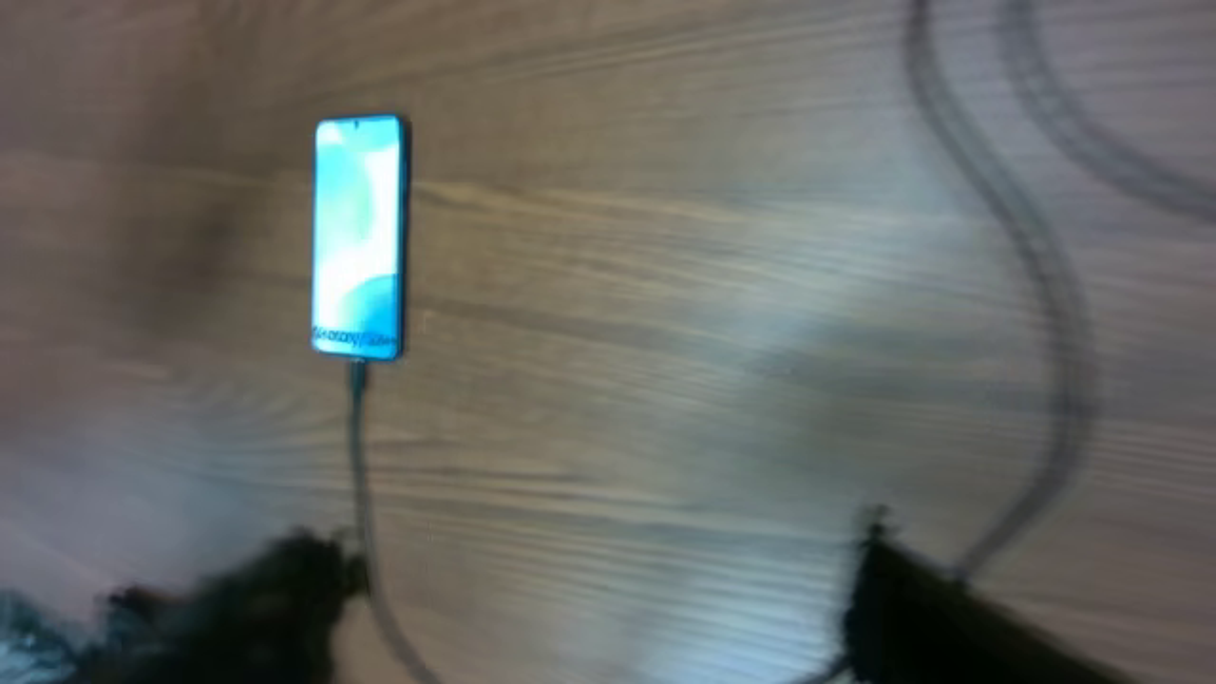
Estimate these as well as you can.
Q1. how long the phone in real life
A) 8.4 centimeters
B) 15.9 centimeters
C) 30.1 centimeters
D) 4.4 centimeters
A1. B

